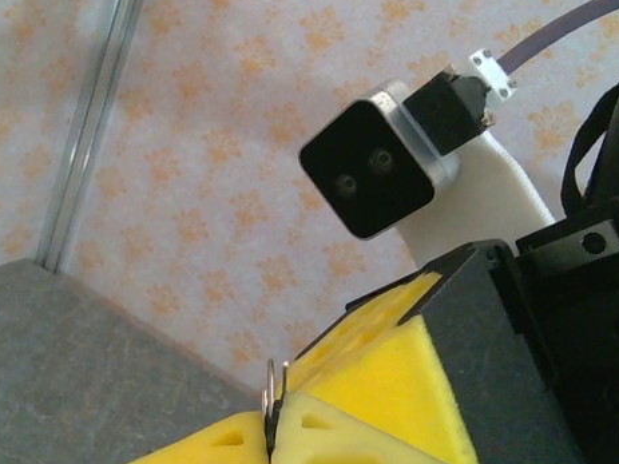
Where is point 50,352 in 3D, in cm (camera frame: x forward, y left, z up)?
(60.9, 31.3, -14.6)

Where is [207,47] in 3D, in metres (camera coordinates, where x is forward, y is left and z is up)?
(0.677, 0.133, 0.241)

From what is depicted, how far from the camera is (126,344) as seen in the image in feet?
2.252

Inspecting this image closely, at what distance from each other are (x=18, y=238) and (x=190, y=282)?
0.261 metres

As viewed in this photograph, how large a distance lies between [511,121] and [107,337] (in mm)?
563

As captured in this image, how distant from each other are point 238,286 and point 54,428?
29.6 centimetres

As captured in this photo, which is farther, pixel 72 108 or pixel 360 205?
pixel 72 108

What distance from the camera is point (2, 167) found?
2.112 feet

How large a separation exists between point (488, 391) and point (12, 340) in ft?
2.048

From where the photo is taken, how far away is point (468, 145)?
0.177m

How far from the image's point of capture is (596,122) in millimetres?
235

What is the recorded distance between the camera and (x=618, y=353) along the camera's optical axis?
0.139 m

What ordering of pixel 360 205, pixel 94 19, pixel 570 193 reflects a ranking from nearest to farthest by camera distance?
pixel 360 205, pixel 570 193, pixel 94 19

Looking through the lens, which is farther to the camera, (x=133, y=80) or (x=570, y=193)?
(x=133, y=80)

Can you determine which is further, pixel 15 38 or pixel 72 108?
pixel 72 108

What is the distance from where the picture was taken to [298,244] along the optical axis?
0.693 meters

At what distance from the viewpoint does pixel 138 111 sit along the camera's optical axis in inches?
28.42

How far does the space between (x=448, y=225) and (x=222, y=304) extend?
587 millimetres

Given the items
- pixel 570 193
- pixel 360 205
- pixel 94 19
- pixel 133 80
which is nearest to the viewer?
pixel 360 205

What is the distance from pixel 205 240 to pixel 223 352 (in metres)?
0.167

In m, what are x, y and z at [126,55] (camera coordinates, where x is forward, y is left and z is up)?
(0.710, 0.255, 0.246)

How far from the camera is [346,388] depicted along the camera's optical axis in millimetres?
113

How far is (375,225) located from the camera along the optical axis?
189 millimetres
